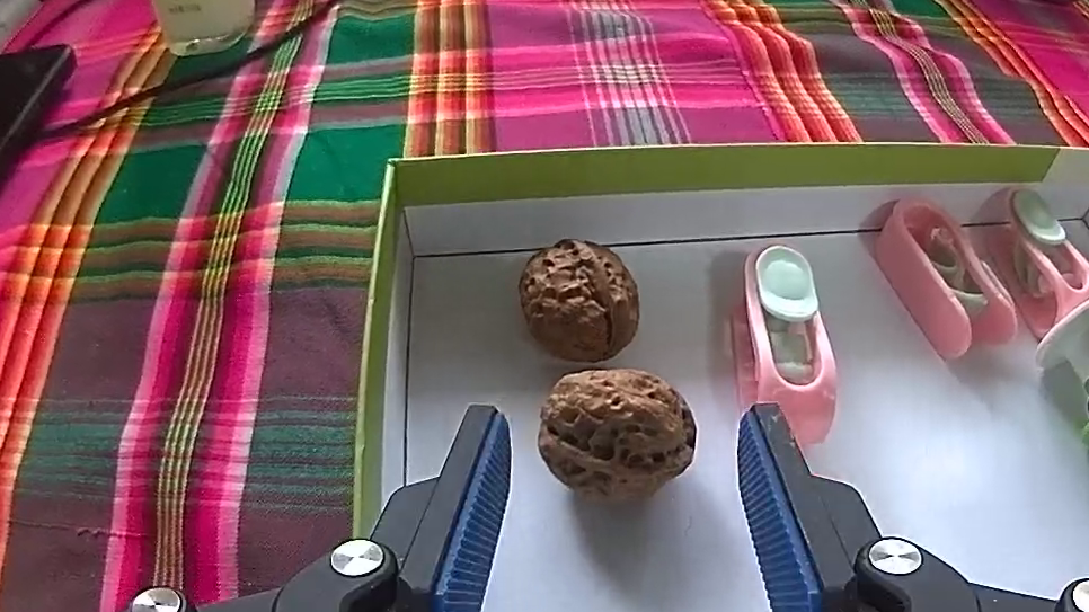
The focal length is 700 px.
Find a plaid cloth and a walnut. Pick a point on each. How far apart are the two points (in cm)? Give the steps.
Plaid cloth: pixel (124, 405), depth ≈ 14.8 cm
Walnut: pixel (619, 435), depth ≈ 13.0 cm
Gap in the image plane ≈ 13.3 cm
Depth gap = 14.8 − 13.0 = 1.8 cm
Total distance = √(gap in the image plane² + depth gap²) = √(13.3² + 1.8²) = 13.4 cm
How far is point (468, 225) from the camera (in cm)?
18.0
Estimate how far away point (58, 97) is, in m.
0.229
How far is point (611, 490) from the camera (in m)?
0.133
